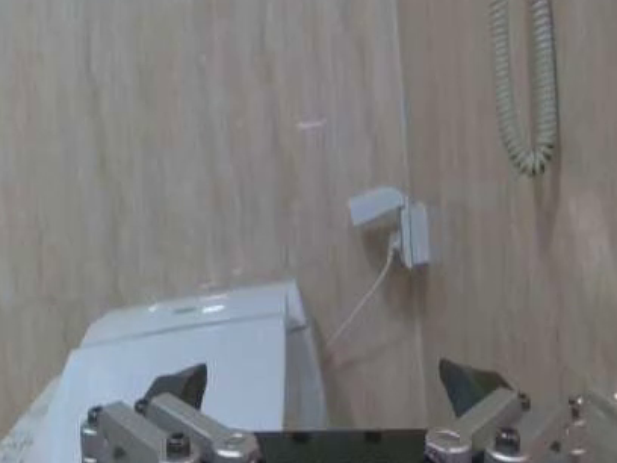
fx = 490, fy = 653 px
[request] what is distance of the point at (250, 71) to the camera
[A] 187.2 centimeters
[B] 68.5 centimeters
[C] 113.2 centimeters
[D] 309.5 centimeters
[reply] [C]
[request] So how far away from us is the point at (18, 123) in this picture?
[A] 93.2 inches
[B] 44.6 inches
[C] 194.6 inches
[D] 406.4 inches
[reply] [B]
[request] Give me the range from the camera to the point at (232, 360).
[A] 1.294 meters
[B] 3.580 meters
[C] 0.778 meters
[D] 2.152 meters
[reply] [C]
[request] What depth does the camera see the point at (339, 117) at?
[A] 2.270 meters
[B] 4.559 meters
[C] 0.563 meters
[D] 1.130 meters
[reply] [D]
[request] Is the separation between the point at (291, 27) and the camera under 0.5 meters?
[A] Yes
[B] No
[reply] [B]
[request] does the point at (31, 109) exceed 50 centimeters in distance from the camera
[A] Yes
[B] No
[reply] [A]
